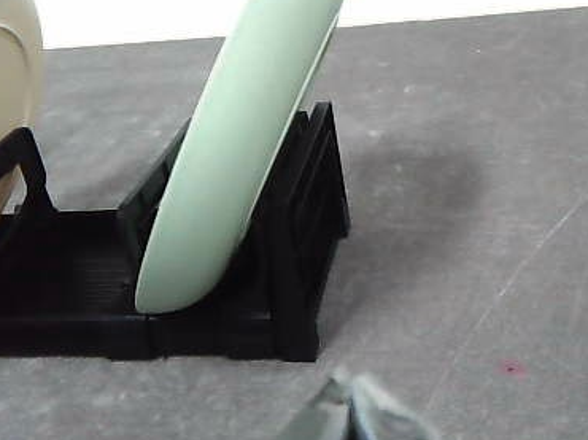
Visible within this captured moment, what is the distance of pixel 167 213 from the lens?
0.800 ft

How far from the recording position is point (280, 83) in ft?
0.82

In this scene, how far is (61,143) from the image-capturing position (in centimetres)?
59.6

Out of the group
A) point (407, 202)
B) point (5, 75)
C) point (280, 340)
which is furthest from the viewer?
point (407, 202)

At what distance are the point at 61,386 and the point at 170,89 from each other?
38.1 centimetres

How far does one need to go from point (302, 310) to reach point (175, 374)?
0.07 meters

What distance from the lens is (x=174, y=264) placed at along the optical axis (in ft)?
0.87

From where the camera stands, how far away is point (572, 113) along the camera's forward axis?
490 mm

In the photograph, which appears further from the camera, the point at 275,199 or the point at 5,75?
the point at 5,75

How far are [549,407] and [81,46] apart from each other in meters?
0.71

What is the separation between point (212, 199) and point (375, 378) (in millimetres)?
113

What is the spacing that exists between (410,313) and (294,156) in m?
0.09

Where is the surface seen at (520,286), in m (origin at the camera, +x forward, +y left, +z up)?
(0.337, -0.109, -0.032)

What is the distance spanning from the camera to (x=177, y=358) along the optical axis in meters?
0.34

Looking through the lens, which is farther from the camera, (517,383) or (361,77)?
(361,77)

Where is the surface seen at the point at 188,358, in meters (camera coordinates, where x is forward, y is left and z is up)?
(0.337, 0.049, -0.065)

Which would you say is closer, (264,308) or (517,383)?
(517,383)

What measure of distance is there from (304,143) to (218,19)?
19.28 inches

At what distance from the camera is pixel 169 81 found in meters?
0.68

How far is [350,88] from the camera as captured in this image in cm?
60.0

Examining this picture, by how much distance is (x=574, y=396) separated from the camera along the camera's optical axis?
10.74 inches

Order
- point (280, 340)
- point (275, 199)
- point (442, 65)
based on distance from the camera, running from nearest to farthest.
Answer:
point (275, 199) → point (280, 340) → point (442, 65)

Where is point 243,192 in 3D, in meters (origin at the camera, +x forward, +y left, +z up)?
(0.258, 0.018, 0.010)
